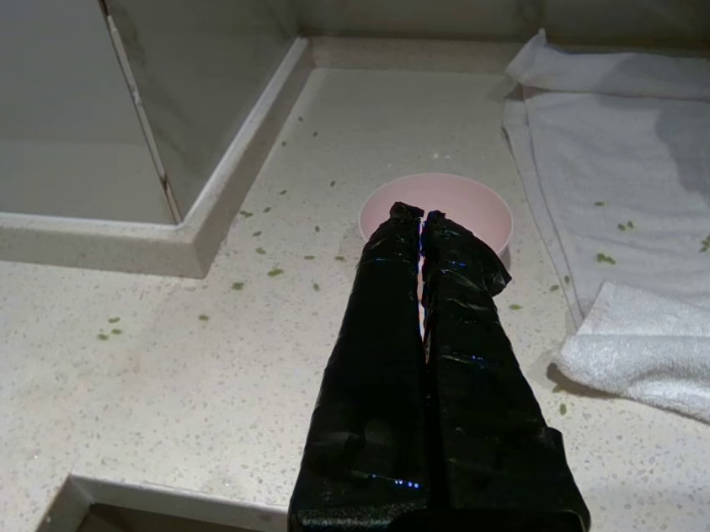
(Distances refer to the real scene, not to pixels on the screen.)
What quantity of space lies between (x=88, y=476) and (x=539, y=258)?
0.356 meters

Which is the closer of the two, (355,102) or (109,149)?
(109,149)

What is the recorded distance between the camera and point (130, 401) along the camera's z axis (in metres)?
0.367

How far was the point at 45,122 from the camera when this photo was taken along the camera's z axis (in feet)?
1.260

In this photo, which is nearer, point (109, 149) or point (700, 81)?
point (109, 149)

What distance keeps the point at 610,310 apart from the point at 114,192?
14.21 inches

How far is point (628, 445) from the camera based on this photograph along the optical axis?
331 millimetres

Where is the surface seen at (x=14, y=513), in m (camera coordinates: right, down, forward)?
(-0.194, 0.142, 0.315)

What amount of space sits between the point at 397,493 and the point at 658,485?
31.0cm

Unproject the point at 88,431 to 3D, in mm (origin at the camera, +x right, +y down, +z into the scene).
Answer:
(-170, 106, 353)

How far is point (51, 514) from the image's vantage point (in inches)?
12.52

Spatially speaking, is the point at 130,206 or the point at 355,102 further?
the point at 355,102

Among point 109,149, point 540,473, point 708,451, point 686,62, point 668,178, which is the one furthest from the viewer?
point 686,62

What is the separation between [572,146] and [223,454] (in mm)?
436

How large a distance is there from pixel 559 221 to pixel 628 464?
0.221 metres

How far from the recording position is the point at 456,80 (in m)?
0.674

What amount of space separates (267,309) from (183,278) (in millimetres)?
79

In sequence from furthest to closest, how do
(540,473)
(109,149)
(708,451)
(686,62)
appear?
(686,62) → (109,149) → (708,451) → (540,473)

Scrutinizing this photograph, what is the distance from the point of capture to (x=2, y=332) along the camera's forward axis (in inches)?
16.48

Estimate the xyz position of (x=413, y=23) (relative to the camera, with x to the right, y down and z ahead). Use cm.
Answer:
(7.2, -30.0, 69.5)

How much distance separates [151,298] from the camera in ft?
1.419

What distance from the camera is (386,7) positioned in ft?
2.257

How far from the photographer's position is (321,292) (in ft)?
1.415
